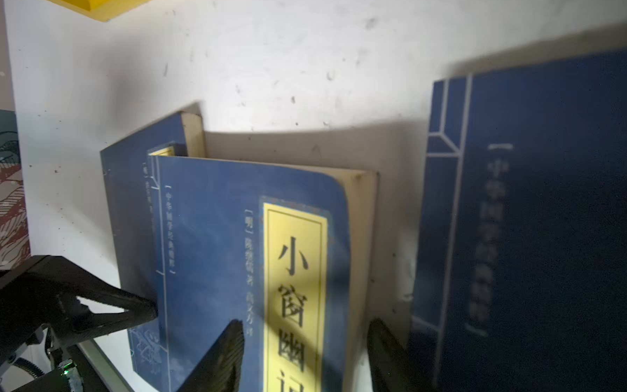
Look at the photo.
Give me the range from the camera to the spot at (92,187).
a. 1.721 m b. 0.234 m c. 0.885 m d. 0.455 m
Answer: b
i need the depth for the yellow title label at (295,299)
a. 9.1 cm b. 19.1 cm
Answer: a
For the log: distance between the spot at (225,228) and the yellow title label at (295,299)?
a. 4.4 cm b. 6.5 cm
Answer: a
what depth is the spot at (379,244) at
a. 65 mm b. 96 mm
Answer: b
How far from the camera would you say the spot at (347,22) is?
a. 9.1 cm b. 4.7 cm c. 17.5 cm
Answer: a
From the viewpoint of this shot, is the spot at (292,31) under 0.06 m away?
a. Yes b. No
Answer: b
